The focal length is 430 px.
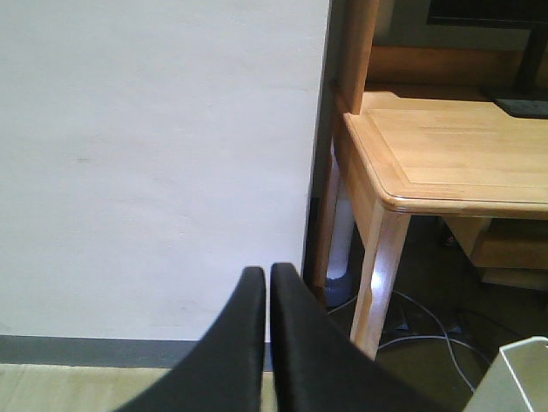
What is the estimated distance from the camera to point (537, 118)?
0.83 metres

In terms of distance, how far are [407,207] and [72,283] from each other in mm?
797

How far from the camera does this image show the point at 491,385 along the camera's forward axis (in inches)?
26.11

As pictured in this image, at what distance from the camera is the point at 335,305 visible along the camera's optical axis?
138.2 centimetres

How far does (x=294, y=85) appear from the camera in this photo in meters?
0.77

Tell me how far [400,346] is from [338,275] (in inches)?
10.50

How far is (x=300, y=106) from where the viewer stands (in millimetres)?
790

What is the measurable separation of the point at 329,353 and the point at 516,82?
1057 mm

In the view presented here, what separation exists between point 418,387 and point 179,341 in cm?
64.7

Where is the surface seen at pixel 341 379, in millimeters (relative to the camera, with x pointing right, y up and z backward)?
(10, -27, -68)

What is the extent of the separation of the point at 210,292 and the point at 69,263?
324 mm

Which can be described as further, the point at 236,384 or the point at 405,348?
the point at 405,348

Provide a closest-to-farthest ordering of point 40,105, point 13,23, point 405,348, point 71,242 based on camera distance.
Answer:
point 13,23 → point 40,105 → point 71,242 → point 405,348

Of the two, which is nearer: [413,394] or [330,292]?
[413,394]

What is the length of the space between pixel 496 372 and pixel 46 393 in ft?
3.22

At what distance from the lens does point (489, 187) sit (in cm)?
59.7

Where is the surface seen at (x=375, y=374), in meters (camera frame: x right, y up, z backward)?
(0.016, -0.027, -0.071)

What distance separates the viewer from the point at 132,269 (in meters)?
0.99

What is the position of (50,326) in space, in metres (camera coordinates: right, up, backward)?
(-0.552, -0.297, -1.078)

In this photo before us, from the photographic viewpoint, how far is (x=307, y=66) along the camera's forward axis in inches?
29.59

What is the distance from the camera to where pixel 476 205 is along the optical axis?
1.848 feet

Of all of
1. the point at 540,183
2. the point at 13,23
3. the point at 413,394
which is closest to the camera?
the point at 413,394

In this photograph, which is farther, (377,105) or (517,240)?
(377,105)
